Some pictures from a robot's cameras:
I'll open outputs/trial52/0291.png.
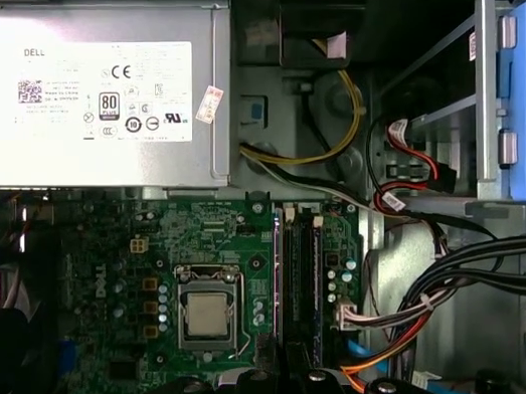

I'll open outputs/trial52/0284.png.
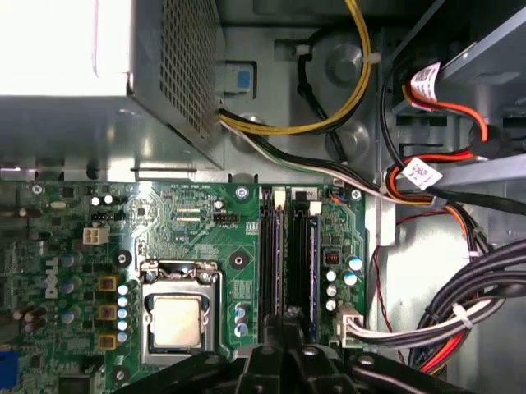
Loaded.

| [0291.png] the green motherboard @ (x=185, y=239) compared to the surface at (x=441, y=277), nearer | The surface at (x=441, y=277) |
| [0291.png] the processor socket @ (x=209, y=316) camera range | 12.0 inches |
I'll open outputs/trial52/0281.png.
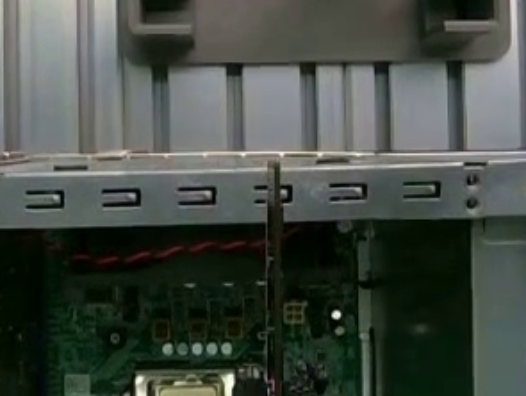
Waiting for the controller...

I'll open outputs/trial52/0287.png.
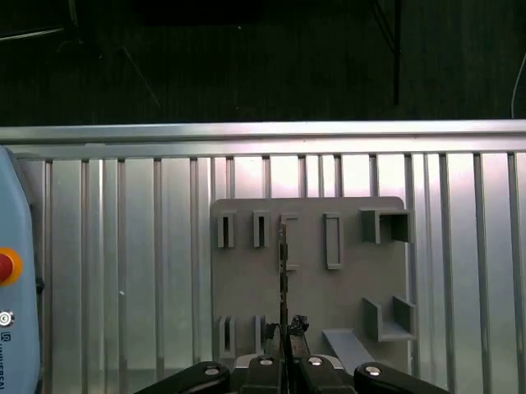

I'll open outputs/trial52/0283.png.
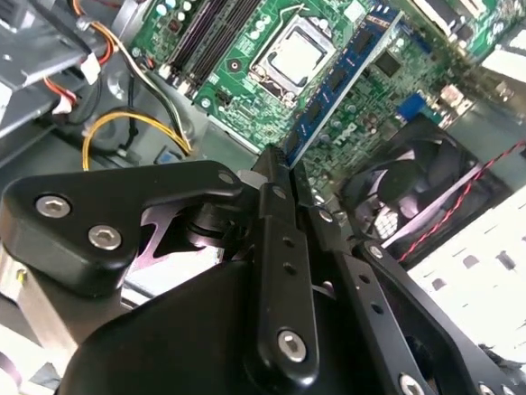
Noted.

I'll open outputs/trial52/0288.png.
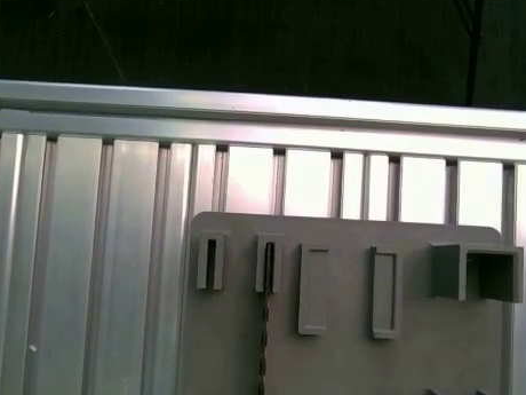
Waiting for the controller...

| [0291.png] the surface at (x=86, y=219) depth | 12.1 inches |
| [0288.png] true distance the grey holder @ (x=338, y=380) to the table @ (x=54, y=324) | 7.6 inches |
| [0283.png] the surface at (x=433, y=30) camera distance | 9.2 inches |
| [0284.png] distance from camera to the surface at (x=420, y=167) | 5.2 inches |
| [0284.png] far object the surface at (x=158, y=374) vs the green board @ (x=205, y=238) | The green board @ (x=205, y=238) |
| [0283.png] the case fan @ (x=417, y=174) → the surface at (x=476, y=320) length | 14.5 inches |
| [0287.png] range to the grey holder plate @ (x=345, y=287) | 13.7 inches |
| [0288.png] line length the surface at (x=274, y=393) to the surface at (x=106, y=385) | 4.4 inches |
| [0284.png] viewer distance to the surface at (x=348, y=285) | 7.9 inches |
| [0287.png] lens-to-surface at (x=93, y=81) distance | 44.2 inches |
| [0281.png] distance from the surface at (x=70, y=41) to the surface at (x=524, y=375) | 10.4 inches |
